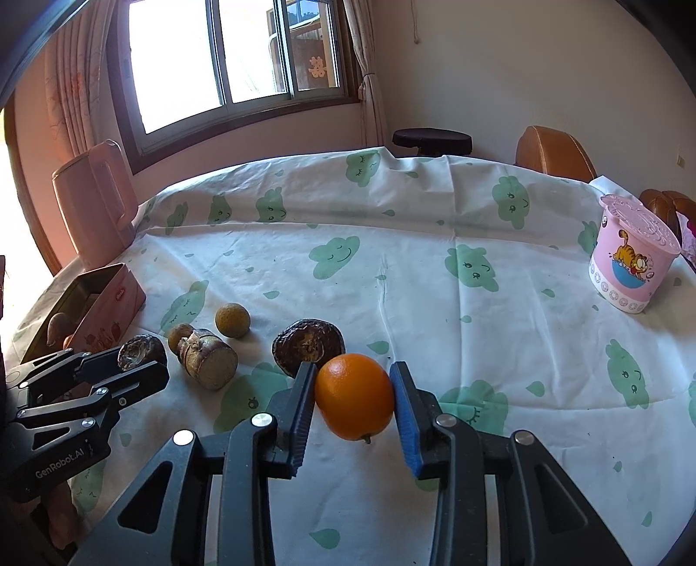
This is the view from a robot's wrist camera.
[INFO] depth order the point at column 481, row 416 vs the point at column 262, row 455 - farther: The point at column 481, row 416.
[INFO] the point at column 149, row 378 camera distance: 119 millimeters.
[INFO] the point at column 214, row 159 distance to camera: 1081 millimeters.
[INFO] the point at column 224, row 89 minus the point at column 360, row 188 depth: 678 millimeters.
